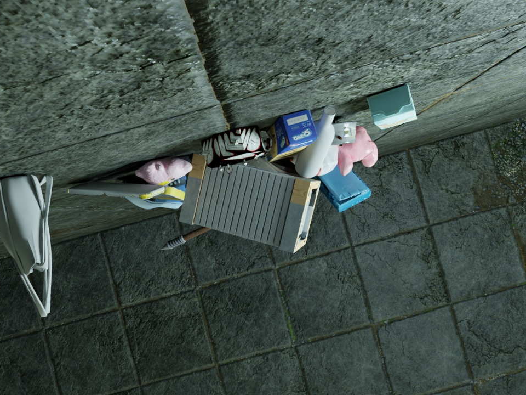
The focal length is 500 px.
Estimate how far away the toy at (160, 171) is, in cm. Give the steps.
Edge pixels: (136, 175), (190, 163)
Actual size: about 10.8 cm
Apparent size = sqrt((190 - 136)^2 + (175 - 163)^2) = 55 px
Distance from the camera = focal length * actual size / apparent size = 500 * 10.8 / 55 = 98.2 cm
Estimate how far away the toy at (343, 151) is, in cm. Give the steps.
Edge pixels: (316, 175), (368, 133)
Actual size: about 15.4 cm
Apparent size = sqrt((368 - 316)^2 + (175 - 133)^2) = 67 px
Distance from the camera = focal length * actual size / apparent size = 500 * 15.4 / 67 = 114.9 cm
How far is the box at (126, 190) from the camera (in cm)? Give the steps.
Edge pixels: (69, 188), (185, 194)
Actual size: about 22.7 cm
Apparent size = sqrt((185 - 69)^2 + (194 - 188)^2) = 116 px
Distance from the camera = focal length * actual size / apparent size = 500 * 22.7 / 116 = 97.8 cm
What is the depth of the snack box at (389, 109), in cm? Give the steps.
Edge pixels: (371, 114), (413, 100)
Actual size: about 8.4 cm
Apparent size = sqrt((413 - 371)^2 + (114 - 100)^2) = 44 px
Distance from the camera = focal length * actual size / apparent size = 500 * 8.4 / 44 = 95.5 cm
